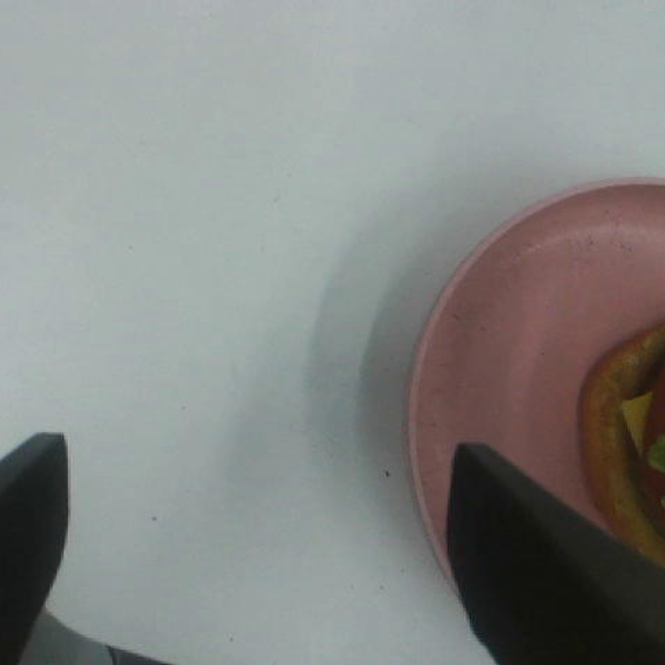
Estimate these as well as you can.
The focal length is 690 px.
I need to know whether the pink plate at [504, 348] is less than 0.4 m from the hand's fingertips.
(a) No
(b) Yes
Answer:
(b) Yes
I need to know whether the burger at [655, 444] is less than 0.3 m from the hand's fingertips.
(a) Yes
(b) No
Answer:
(a) Yes
